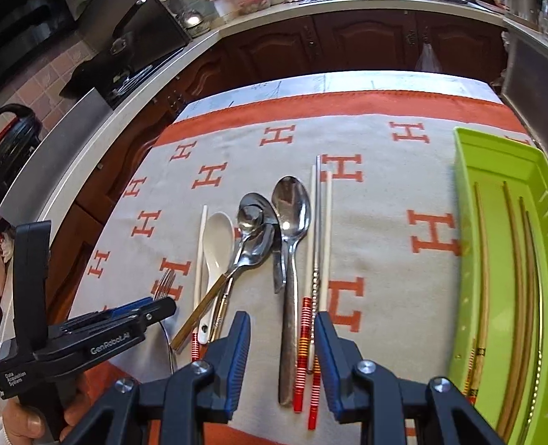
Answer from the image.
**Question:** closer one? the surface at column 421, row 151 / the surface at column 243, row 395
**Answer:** The surface at column 243, row 395.

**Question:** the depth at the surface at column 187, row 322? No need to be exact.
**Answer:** About 206 millimetres.

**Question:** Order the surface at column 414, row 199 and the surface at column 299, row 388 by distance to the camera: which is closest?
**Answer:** The surface at column 299, row 388.

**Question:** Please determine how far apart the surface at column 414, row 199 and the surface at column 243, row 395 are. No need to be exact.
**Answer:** About 230 millimetres.

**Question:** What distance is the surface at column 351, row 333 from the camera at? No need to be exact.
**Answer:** About 169 millimetres.

